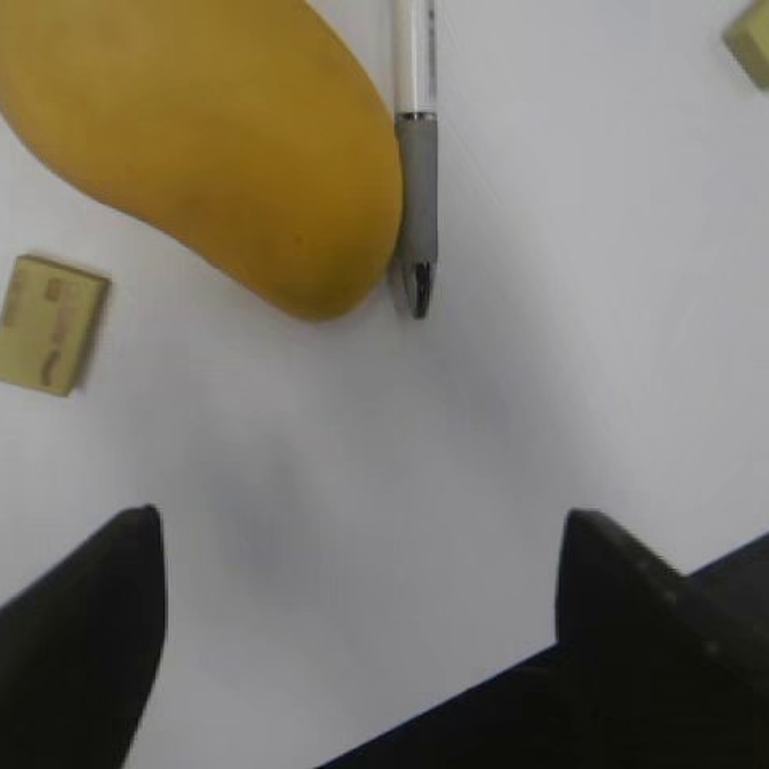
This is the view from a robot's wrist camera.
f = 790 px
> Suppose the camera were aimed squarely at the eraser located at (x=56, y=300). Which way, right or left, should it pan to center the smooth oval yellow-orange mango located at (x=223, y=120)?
right
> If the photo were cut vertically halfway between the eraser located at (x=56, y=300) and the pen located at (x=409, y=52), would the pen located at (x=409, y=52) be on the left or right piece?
right
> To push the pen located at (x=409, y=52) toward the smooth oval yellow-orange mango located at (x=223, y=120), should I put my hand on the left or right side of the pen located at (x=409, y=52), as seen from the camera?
right
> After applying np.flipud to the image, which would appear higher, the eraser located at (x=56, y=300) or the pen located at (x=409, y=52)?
the eraser
